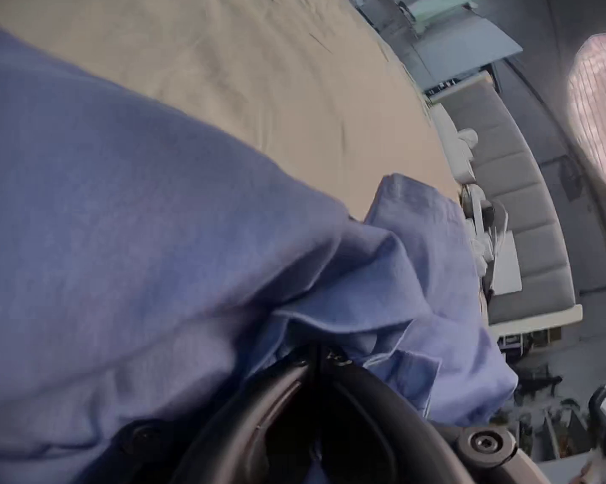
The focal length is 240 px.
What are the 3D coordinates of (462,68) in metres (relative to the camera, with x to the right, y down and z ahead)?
(1.747, -1.970, 1.811)

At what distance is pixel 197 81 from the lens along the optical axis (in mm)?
84

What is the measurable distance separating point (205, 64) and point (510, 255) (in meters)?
0.944

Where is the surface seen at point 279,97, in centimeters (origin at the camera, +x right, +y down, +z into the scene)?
(-1.5, -8.3, 12.2)

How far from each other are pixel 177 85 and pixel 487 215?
0.866 meters

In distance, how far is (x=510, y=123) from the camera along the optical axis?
2.226 ft

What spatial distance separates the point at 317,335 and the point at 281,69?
158mm

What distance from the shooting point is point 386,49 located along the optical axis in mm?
570

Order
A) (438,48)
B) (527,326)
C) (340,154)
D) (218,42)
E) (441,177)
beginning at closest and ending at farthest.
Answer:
(218,42)
(340,154)
(441,177)
(527,326)
(438,48)

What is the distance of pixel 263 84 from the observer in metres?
0.115

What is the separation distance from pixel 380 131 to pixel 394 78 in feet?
1.145

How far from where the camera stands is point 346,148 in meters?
0.162

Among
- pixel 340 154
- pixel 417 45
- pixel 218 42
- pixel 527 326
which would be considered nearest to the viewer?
pixel 218 42

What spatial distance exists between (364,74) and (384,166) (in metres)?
0.170

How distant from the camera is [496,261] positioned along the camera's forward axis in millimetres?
606

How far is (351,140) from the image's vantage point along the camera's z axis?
173 mm

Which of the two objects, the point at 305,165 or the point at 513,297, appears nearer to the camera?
the point at 305,165

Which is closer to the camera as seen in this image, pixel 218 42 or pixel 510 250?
pixel 218 42

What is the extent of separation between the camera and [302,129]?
129 mm

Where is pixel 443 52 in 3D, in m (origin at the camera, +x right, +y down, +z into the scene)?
(1.742, -2.452, 2.064)

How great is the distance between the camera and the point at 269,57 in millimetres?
125

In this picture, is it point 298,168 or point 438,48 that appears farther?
point 438,48

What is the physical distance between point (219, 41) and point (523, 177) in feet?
3.435
